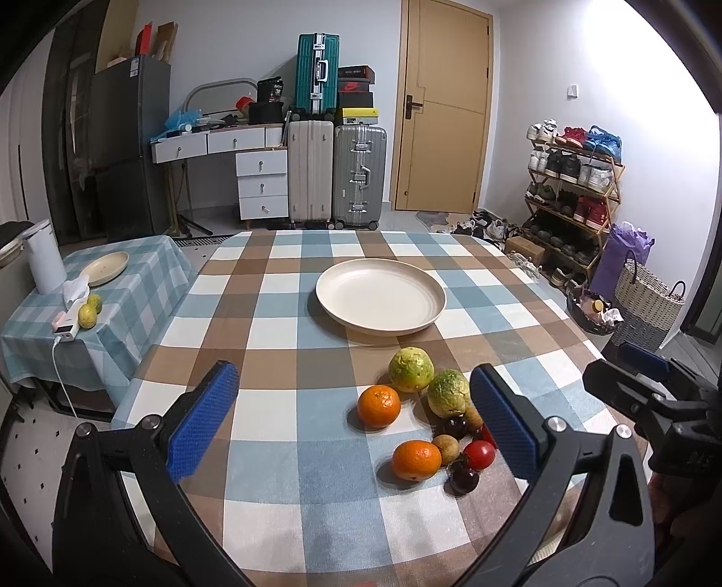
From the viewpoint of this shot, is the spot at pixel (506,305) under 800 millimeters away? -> yes
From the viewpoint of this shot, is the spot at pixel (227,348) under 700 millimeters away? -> yes
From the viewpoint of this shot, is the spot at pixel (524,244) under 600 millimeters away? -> no
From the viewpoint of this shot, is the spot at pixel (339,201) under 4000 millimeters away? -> yes
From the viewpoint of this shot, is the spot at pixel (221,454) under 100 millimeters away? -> no
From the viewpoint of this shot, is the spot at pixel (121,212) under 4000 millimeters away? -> yes
